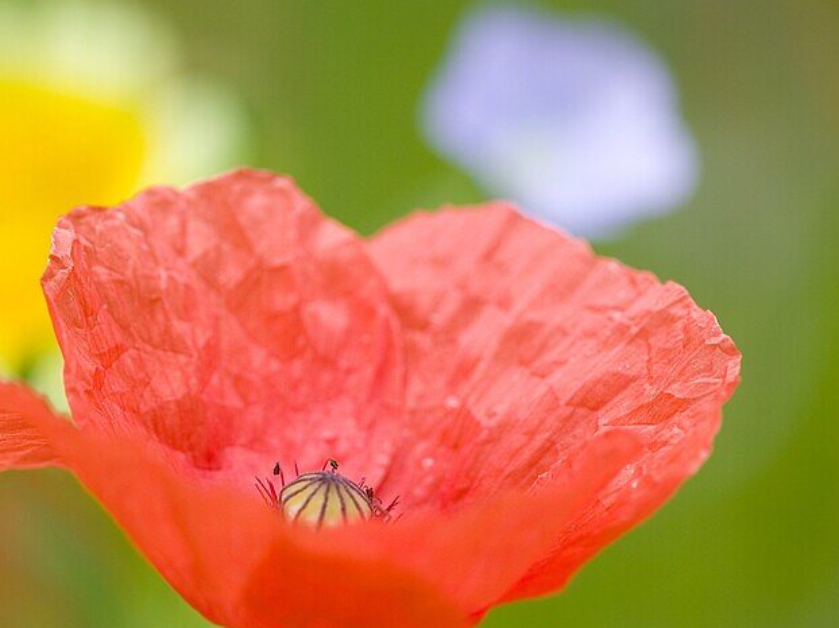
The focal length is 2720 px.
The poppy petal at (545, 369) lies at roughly 18.4cm from the camera.
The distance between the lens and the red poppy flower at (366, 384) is 19.1cm.
